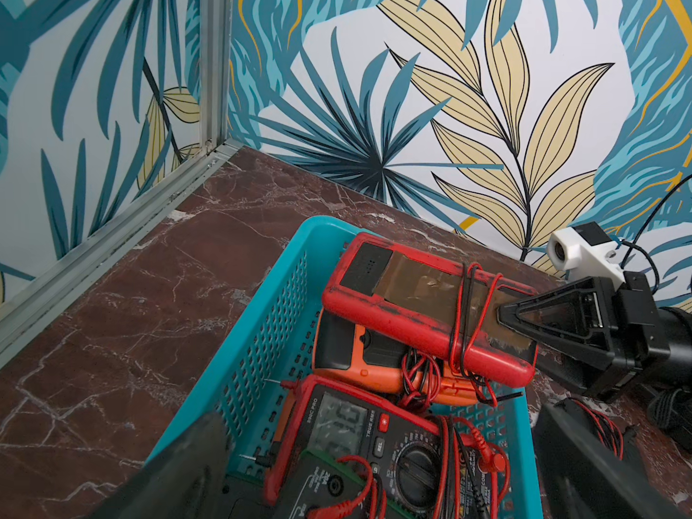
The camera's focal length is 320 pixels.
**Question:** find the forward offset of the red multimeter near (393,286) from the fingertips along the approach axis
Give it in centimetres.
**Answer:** 18.9 cm.

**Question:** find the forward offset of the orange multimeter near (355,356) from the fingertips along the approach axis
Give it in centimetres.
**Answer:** 16.1 cm.

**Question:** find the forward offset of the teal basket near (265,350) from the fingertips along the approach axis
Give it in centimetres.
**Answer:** 16.2 cm.

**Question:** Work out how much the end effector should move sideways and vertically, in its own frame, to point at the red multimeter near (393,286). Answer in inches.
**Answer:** 0.4 in to the right / 3.3 in down.

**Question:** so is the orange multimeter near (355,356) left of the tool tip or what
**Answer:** Yep.

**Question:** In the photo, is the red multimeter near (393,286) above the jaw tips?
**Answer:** Yep.

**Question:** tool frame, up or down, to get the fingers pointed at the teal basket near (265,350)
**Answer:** Down.

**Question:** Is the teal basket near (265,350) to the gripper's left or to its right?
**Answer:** Left.

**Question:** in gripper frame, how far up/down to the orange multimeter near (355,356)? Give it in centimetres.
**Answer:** 13.9 cm down.

